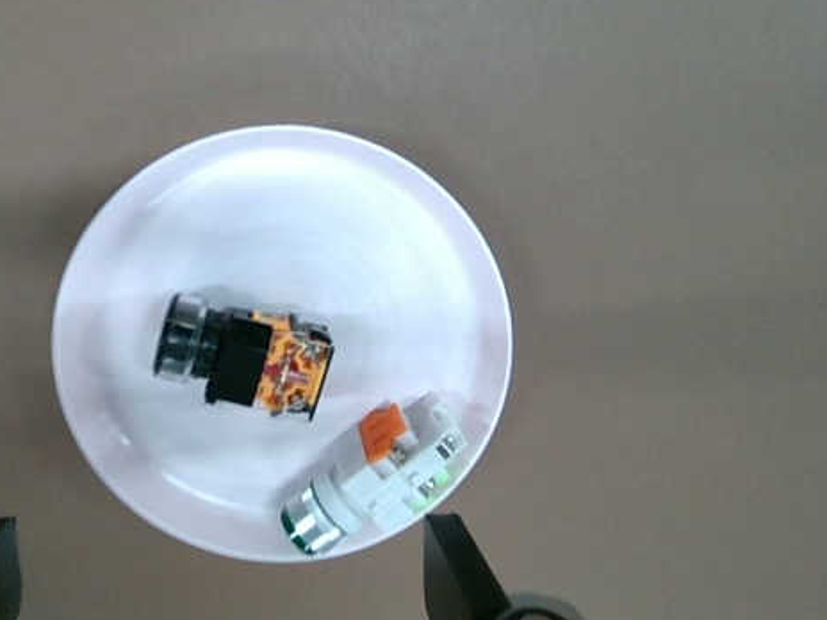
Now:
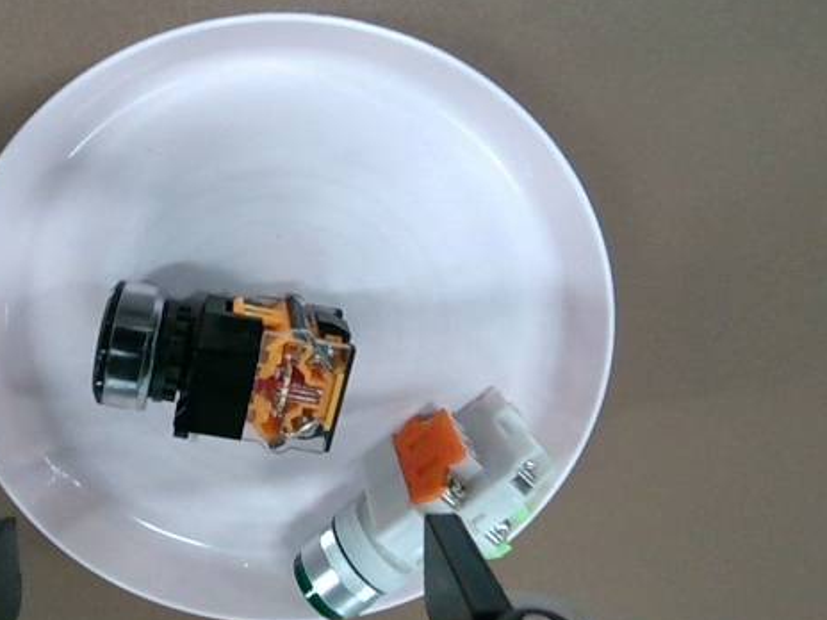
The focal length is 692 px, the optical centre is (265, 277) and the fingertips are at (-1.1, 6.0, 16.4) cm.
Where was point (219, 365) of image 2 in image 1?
[240, 354]
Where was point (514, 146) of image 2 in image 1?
[450, 223]
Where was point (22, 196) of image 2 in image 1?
[113, 233]
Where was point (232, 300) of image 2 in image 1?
[252, 312]
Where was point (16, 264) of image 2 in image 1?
[104, 280]
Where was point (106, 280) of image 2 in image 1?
[166, 293]
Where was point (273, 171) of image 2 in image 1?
[285, 227]
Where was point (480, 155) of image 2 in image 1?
[426, 227]
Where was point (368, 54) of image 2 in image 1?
[353, 155]
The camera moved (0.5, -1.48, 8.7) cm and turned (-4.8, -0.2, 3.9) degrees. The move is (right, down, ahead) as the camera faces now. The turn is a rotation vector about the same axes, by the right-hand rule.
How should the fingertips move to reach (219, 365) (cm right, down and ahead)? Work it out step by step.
In image 1: (240, 354)
Lens distortion: small
With the camera's turn undone = (240, 354) rotated by (4.8, 0.2, -3.9) degrees = (246, 297)
Parallax in y = 297 - 365 = -68 px
Pixels from centre = 297 - 277 = 20 px
Depth = (focal length · move down - pixels from centre · move ahead) / parallax = (692 · (-1.48) - 20 · 8.7) / (-68) = (-1024.16 - 174) / (-68) = -1198.16 / (-68) = 17.6 cm
Right of the camera = (x - centre x) · depth / focal length = (219 - 265) · 17.6 / 692 = -1.2 cm
Down from the camera = (y - centre y) · depth / focal length = (365 - 277) · 17.6 / 692 = 2.2 cm
From the fingertips = (right, down, depth) - fingertips = (-1.2, 2.2, 17.6) - (-1.1, 6.0, 16.4) = (-0.1, -3.8, 1.2) cm
Between the fingers? no
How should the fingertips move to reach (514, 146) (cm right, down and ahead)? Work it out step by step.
In image 1: (450, 223)
Lens distortion: small
With the camera's turn undone = (450, 223) rotated by (4.8, 0.2, -3.9) degrees = (448, 151)
Parallax in x = 448 - 514 = -66 px
Pixels from centre = 448 - 265 = 183 px
Depth = (focal length · move right - pixels from centre · move ahead) / parallax = (692 · 0.5 - 183 · 8.7) / (-66) = (346 - 1592.1) / (-66) = -1246.1 / (-66) = 18.9 cm
Right of the camera = (x - centre x) · depth / focal length = (514 - 265) · 18.9 / 692 = 6.8 cm
Down from the camera = (y - centre y) · depth / focal length = (146 - 277) · 18.9 / 692 = -3.6 cm
From the fingertips = (right, down, depth) - fingertips = (6.8, -3.6, 18.9) - (-1.1, 6.0, 16.4) = (7.9, -9.6, 2.5) cm
Between the fingers? no
